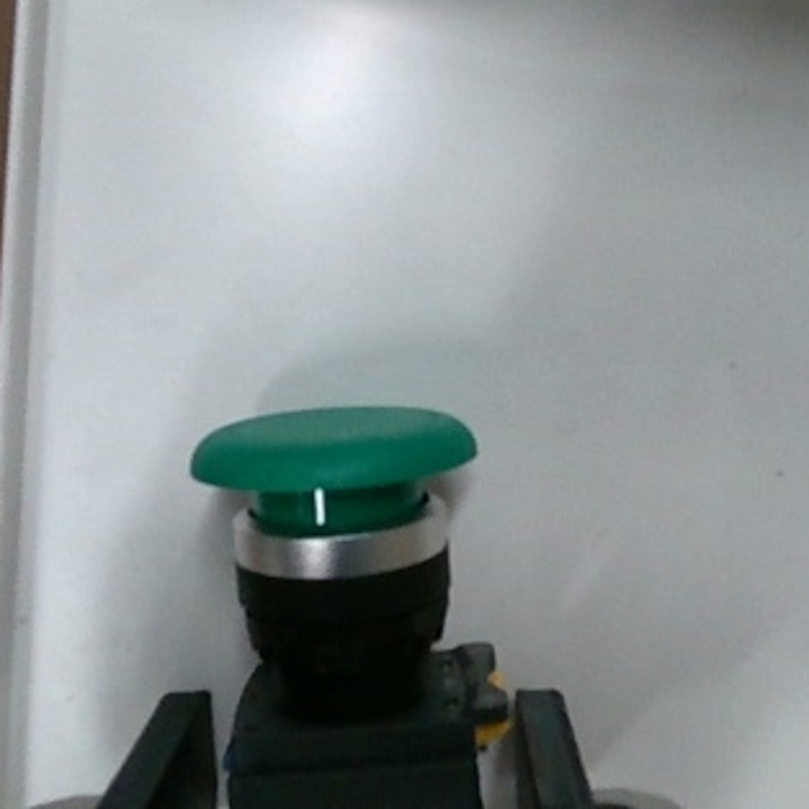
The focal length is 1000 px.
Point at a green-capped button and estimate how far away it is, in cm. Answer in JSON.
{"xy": [336, 467], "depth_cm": 12.8}
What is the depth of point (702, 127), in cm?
16.9
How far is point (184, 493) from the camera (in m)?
0.168
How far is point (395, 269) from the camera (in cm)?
16.7
